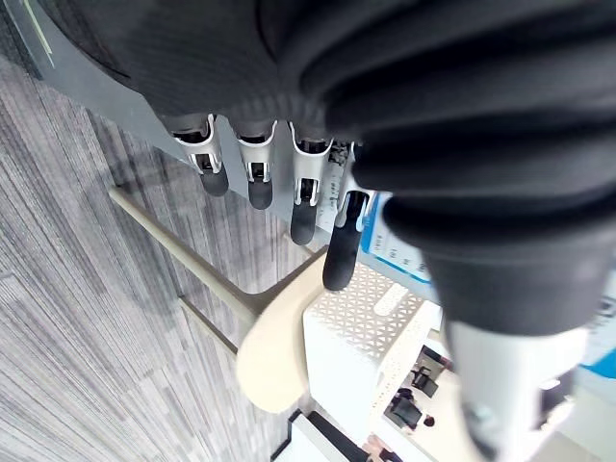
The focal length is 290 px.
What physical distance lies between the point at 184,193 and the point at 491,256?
2.393ft

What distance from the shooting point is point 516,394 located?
6.0cm

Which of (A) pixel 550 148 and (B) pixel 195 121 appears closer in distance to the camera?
(A) pixel 550 148

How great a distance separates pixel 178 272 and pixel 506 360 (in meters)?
0.822

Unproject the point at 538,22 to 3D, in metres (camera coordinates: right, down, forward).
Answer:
(0.026, -0.025, 0.034)

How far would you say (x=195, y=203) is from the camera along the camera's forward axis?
71.7 centimetres

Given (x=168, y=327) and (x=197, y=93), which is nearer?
(x=197, y=93)

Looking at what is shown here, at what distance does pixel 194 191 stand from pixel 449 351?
0.722 metres

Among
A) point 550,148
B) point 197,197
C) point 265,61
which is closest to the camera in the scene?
point 550,148

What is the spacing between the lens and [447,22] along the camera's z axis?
3.8cm

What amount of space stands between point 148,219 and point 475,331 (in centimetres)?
54.9

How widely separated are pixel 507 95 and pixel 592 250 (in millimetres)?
26

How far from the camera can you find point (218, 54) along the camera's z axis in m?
0.063

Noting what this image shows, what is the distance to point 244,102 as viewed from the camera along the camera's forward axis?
2.91 inches

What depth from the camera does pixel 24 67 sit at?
406mm

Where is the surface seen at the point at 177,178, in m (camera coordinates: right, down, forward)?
(-0.306, -0.136, 0.653)

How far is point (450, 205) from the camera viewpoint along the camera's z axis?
0.158 feet

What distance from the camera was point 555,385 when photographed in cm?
6.6

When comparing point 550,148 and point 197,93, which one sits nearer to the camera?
point 550,148

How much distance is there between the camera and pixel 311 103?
0.208 feet

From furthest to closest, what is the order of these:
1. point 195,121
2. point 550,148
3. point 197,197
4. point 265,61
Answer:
point 197,197
point 195,121
point 265,61
point 550,148

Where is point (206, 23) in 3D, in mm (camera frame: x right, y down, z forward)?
(-21, -43, 58)

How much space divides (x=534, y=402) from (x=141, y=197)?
69.7 cm
